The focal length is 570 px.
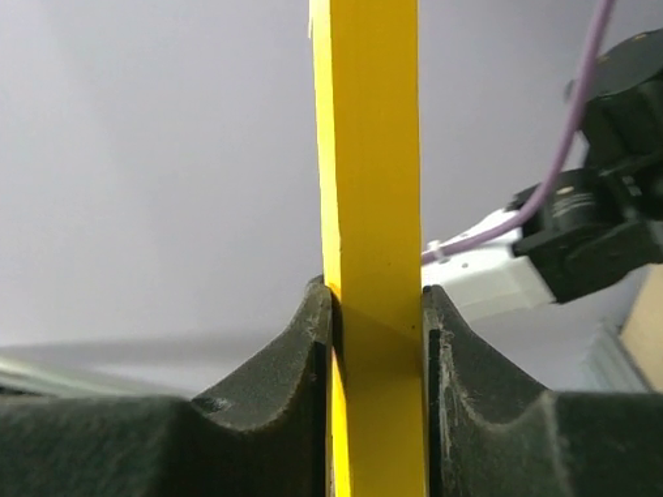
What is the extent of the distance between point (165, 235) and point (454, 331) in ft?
2.546

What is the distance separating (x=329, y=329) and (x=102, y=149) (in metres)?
0.760

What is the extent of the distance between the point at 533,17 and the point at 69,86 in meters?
0.598

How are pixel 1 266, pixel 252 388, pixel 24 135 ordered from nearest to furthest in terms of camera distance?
pixel 252 388 < pixel 24 135 < pixel 1 266

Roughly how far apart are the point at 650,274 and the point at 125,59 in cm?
73.7

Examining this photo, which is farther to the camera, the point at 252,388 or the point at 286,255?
the point at 286,255

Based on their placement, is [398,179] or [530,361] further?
[530,361]

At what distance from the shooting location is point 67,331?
91.4 centimetres

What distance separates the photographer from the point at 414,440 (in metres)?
0.123

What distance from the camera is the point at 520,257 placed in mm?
358

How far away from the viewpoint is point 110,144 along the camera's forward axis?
788 millimetres

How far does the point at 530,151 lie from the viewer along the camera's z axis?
72.7 centimetres

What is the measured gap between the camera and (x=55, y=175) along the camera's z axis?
32.04 inches

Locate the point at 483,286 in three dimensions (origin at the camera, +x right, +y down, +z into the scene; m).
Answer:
(0.104, 0.026, 0.379)

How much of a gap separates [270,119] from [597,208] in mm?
504

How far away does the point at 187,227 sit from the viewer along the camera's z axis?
82.7cm

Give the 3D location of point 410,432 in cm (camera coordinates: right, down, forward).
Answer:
(1.7, 4.0, 12.3)

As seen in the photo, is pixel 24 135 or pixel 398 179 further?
pixel 24 135

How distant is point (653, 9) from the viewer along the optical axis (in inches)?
25.65

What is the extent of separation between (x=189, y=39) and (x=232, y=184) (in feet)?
0.633

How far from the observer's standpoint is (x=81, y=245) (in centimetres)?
85.3

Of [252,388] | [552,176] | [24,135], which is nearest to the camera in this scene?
[252,388]

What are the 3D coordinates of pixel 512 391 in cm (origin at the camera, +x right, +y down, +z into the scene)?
(2.5, 2.0, 7.6)
